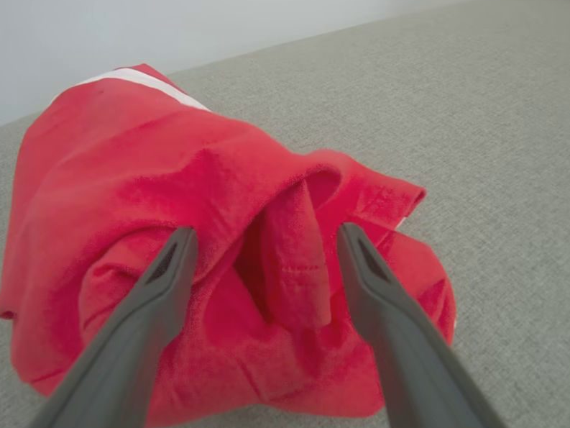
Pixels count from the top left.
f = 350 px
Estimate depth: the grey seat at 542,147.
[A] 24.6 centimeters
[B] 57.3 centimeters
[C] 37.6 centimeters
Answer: A
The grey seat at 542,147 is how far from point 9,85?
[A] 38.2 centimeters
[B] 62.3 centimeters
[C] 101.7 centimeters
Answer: B
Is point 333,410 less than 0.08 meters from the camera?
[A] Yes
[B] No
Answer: B
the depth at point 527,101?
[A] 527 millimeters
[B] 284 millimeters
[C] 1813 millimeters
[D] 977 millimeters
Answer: B
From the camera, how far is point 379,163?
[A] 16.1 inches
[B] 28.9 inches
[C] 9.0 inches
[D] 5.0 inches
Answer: C
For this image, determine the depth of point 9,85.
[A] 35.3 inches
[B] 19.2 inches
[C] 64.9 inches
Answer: B
